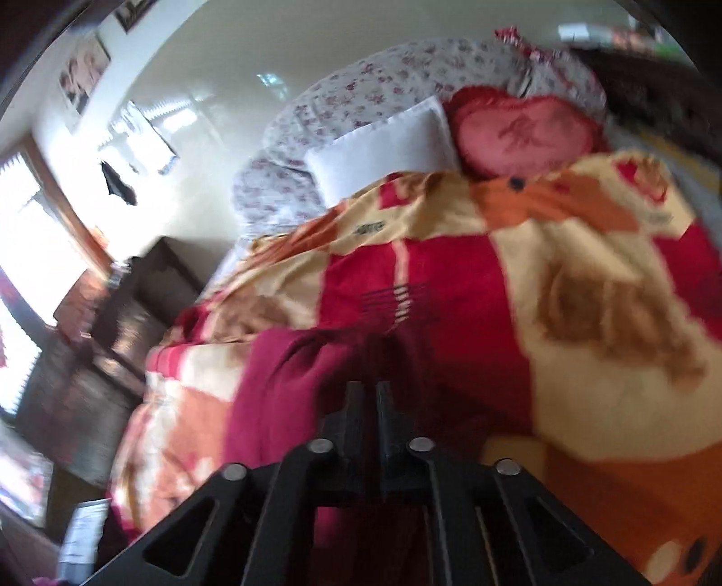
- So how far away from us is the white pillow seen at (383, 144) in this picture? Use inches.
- The camera is separated from the white pillow seen at (383, 144) by 22.8 in.
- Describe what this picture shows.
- A black gripper is in front of a bed with a red, orange and cream blanket, a maroon cloth lying on it, and pillows at the far end, in a room with a bright window on the left.
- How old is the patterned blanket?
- Can't tell from the photo
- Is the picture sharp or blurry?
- Somewhat blurry
